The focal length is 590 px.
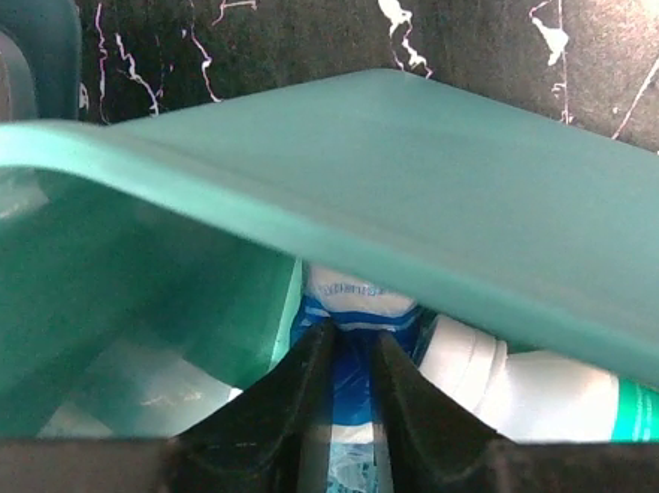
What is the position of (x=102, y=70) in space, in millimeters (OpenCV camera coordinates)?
(-68, -52, 180)

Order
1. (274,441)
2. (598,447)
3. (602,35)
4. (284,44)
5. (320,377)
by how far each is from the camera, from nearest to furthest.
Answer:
(598,447), (274,441), (320,377), (602,35), (284,44)

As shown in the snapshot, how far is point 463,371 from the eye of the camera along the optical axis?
5.30 inches

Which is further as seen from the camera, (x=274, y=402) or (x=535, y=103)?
(x=535, y=103)

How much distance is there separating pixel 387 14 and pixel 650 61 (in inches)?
2.53

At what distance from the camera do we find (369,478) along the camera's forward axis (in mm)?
153

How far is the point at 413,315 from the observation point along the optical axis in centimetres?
14.1

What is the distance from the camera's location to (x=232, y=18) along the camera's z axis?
0.162 meters

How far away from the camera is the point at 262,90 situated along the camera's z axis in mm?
166

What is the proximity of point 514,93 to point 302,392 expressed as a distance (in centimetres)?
9.4

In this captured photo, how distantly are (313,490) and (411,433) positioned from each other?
2.6cm

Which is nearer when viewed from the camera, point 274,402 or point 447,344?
point 274,402

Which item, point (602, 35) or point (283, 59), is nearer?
point (602, 35)

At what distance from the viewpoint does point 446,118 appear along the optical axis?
4.72 inches

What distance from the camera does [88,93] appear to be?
18.4 cm

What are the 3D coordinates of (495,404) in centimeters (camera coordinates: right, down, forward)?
(3.9, 3.7, 13.4)

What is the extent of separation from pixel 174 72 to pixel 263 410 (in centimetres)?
11.7

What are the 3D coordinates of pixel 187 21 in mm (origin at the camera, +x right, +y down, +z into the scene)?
(-39, -62, 166)

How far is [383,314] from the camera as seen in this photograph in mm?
141

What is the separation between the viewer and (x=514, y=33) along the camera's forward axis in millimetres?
142

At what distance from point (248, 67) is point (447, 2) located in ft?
0.186

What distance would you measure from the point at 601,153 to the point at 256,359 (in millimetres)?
115

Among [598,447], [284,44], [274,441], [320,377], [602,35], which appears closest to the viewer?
[598,447]
